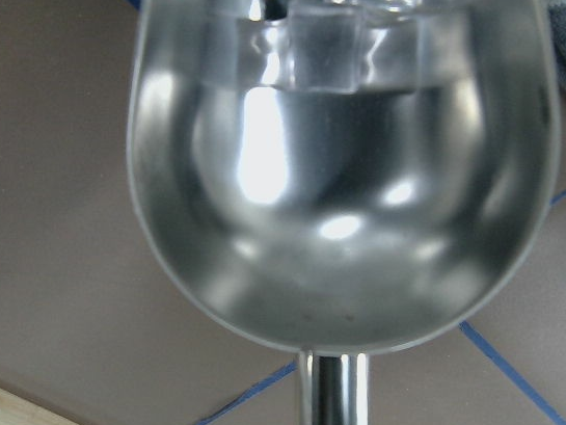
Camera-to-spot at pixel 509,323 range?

40.6 cm

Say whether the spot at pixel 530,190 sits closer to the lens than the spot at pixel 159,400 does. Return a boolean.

true

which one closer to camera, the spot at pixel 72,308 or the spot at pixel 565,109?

the spot at pixel 565,109

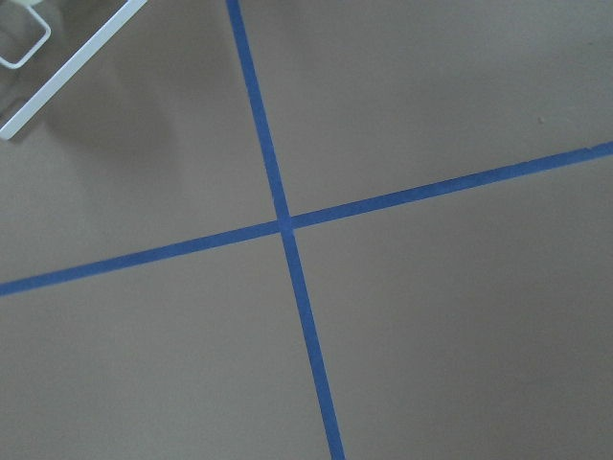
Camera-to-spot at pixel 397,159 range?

33.8 cm

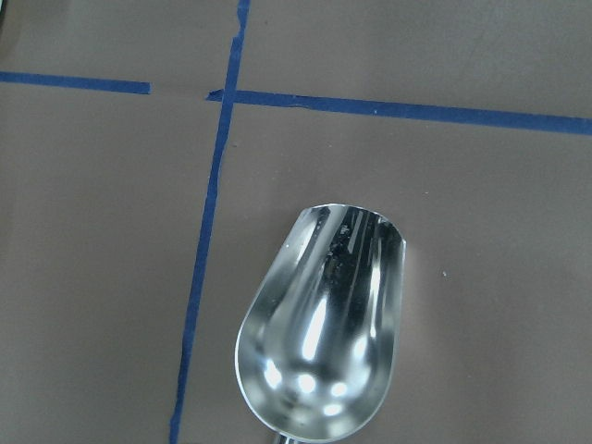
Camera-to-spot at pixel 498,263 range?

27.3 cm

